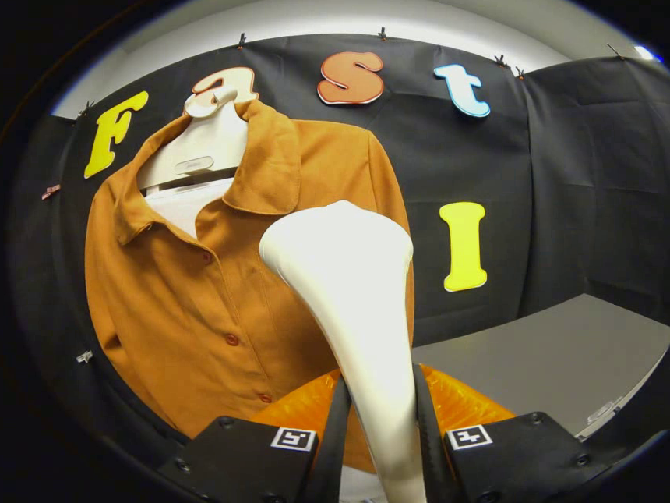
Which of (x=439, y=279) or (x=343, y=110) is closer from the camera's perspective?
(x=343, y=110)

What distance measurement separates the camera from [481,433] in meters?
0.051

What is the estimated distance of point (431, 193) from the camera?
0.696 meters

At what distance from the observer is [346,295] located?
117mm

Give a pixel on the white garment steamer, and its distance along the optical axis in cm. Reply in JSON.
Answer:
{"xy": [354, 310], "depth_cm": 11.6}

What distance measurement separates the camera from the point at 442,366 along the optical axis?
32.0cm

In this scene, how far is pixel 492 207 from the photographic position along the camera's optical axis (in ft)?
2.367

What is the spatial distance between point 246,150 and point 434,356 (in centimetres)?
40.3

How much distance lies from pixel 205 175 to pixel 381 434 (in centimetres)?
28.2

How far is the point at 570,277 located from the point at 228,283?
40.31 inches

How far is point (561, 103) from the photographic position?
53.3 centimetres

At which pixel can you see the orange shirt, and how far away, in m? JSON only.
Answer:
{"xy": [205, 295], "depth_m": 0.227}

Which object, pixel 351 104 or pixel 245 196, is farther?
pixel 351 104

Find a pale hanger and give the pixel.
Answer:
[198,150]

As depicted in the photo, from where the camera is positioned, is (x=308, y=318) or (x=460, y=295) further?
(x=460, y=295)

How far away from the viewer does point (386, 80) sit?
61.7 centimetres

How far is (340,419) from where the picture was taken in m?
0.083

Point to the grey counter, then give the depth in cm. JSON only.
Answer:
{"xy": [564, 357], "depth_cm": 24.1}

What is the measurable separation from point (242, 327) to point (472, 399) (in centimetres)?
21.6

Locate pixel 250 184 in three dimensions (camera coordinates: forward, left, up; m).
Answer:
(0.209, 0.076, 0.067)

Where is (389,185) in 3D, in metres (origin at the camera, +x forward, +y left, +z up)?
(0.254, -0.055, 0.080)
